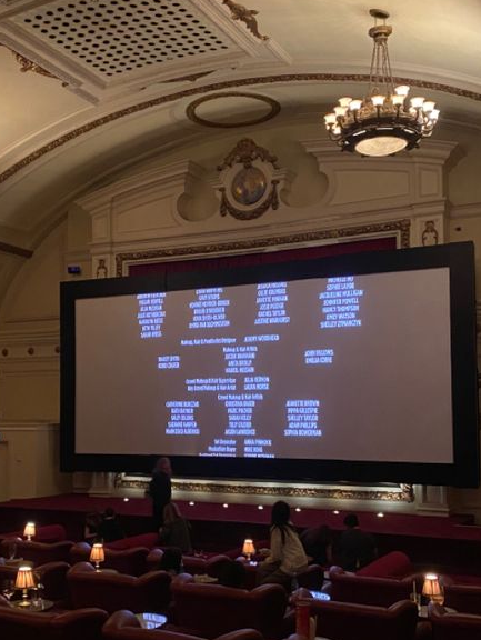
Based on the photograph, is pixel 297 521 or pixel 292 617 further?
pixel 297 521

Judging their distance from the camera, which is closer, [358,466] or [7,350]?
[358,466]

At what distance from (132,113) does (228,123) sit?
4.69 ft

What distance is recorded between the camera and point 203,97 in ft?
33.3

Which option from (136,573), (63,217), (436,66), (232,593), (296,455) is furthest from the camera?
(63,217)

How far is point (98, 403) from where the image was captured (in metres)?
11.3

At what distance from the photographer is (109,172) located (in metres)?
12.1

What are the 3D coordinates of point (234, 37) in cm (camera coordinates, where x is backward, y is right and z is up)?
(-840, -7, 283)

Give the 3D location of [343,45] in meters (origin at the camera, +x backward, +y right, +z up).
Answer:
(-8.41, 1.02, 2.73)

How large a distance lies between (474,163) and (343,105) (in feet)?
10.3

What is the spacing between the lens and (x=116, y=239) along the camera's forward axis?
11.9 metres

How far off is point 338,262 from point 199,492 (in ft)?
11.7

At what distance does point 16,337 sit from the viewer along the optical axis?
12777 mm

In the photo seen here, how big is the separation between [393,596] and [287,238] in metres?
6.79

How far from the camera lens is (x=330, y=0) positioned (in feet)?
24.3

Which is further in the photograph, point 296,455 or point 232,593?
point 296,455

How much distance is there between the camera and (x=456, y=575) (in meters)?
7.72

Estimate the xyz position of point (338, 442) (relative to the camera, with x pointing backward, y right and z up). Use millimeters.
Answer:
(-9734, 1178, -1488)

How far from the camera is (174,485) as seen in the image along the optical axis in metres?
10.9

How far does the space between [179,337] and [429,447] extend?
3.66 m

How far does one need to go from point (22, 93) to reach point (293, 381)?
467 centimetres

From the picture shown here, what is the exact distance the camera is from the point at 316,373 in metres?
10.0

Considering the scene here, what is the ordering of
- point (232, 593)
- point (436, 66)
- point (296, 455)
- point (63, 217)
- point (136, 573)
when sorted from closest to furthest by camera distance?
point (232, 593) < point (136, 573) < point (436, 66) < point (296, 455) < point (63, 217)
